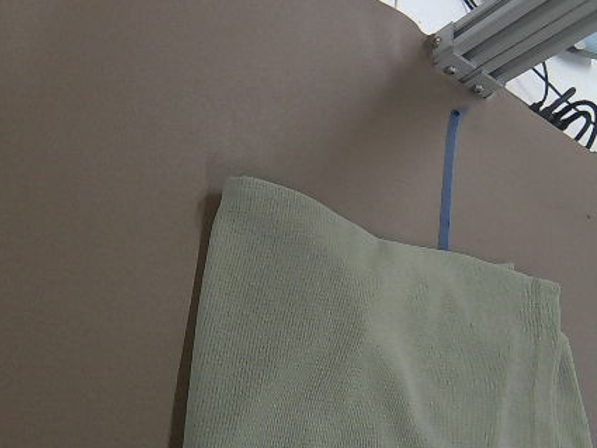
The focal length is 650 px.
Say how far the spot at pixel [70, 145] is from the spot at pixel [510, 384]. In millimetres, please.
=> about 348mm
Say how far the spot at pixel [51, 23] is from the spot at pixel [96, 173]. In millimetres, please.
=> about 88mm
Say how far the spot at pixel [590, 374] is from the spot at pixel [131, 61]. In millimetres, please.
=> about 438mm
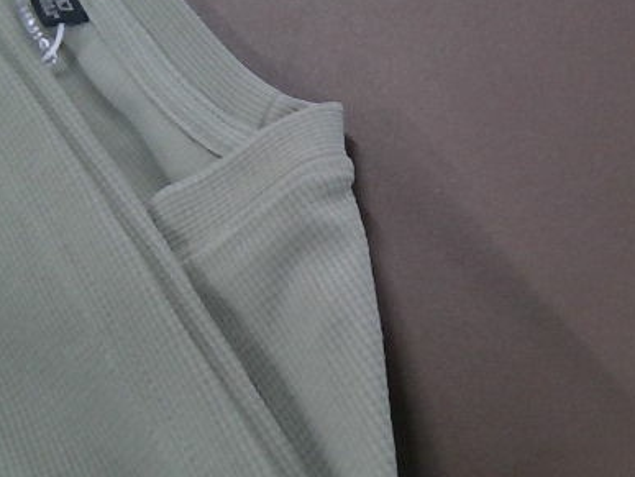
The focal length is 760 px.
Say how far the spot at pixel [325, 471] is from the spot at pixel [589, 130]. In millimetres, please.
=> about 116mm
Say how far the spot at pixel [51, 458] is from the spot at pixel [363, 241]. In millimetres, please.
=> about 105mm
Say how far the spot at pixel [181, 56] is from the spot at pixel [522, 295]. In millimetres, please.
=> about 122mm
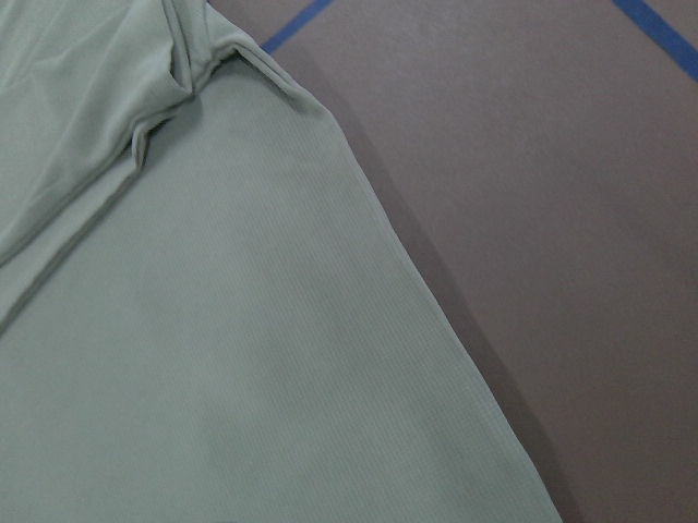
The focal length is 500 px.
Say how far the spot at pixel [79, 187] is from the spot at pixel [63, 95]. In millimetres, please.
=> about 85mm
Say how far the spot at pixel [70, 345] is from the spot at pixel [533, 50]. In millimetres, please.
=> about 332mm
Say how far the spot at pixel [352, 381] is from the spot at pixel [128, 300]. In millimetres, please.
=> about 161mm
